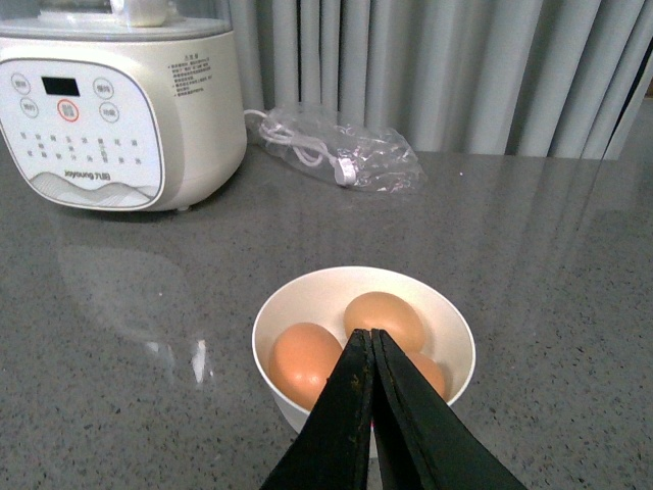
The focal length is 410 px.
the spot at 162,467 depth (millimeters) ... 201
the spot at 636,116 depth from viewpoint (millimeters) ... 580
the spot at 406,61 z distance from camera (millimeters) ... 576
